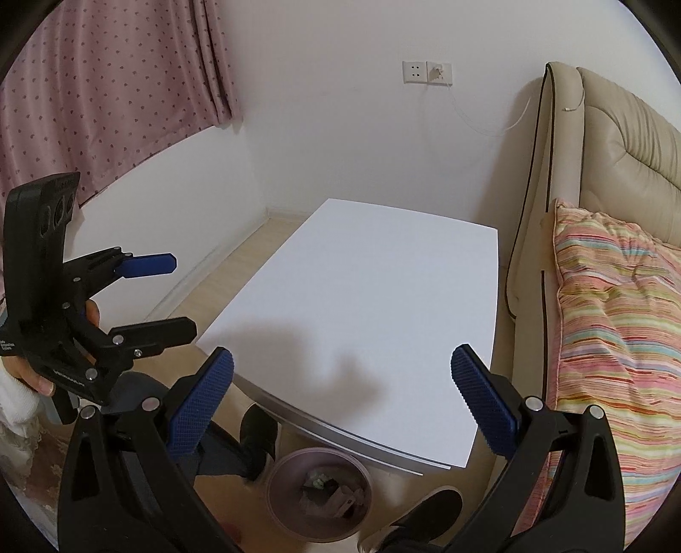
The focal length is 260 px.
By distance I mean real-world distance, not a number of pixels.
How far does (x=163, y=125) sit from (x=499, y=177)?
53.86 inches

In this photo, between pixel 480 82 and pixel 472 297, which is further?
pixel 480 82

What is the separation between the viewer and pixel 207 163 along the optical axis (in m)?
1.020

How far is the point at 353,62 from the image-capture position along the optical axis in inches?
28.21

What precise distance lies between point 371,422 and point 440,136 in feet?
2.994

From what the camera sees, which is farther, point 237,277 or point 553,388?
point 237,277

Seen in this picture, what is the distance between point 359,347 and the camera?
0.932 ft

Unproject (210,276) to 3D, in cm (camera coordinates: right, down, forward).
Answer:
(-62.8, -0.1, 116.6)

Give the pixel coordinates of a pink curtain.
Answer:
[98,85]

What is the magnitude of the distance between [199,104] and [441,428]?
1.379 metres

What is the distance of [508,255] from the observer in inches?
37.41

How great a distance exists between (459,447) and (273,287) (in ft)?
1.017

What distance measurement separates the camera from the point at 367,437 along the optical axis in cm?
21.1

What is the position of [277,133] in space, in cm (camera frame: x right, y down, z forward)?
(-29.1, -66.9, 107.1)

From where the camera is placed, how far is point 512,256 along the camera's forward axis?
80.9 centimetres

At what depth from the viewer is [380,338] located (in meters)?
0.290

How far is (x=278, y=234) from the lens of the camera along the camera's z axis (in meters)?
1.346

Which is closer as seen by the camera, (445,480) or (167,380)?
(445,480)
